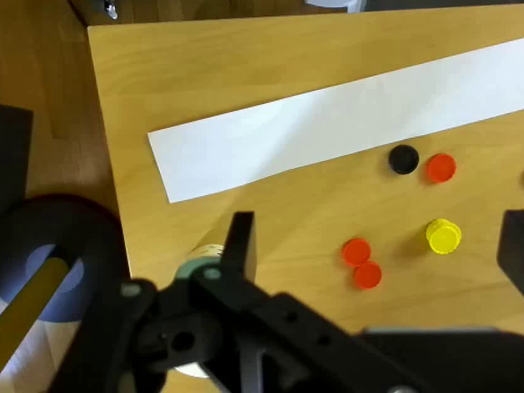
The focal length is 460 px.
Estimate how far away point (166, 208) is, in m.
0.458
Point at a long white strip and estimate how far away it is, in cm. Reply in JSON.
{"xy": [378, 106], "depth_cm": 46.7}
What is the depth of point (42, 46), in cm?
111.6
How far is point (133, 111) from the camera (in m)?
0.430
